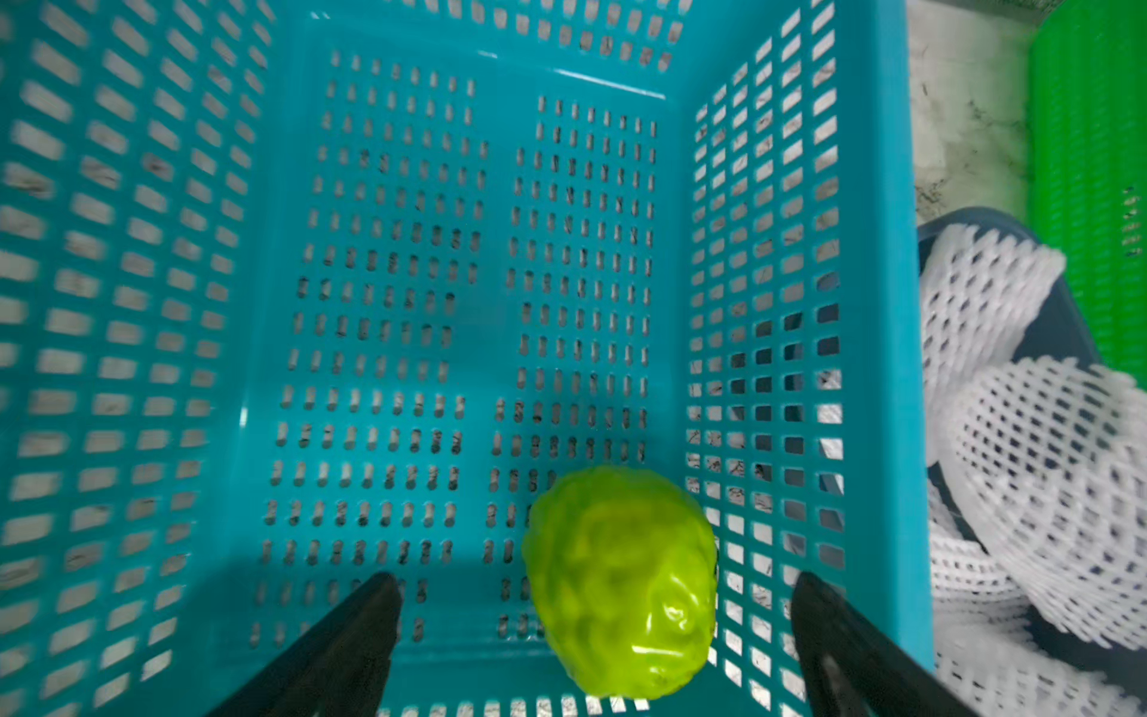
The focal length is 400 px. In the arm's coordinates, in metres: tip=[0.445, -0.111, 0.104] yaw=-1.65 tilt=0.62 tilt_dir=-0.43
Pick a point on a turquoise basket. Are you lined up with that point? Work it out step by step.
Turquoise basket: pixel (870, 311)
Going straight down, the gripper lands at: (554, 536)
Offset right in the picture ≈ 0.091 m
Offset up in the picture ≈ 0.068 m
Picture right, in the arm's axes = (cos(yaw), sin(yaw)) = (cos(-1.65), sin(-1.65)) = (-0.079, -0.997)
Picture up, in the arm's axes = (-sin(yaw), cos(yaw)) = (0.997, -0.079)
Move = offset right · picture right + offset up · picture up = 0.091 · (-0.079, -0.997) + 0.068 · (0.997, -0.079) = (0.061, -0.096) m
Target = tip + move = (0.445, -0.111) + (0.061, -0.096) = (0.506, -0.207) m
Length of the move = √(0.061² + (-0.096)²) = 0.114 m
Lined up (within 0.02 m)? 0.114 ≥ 0.02, so no
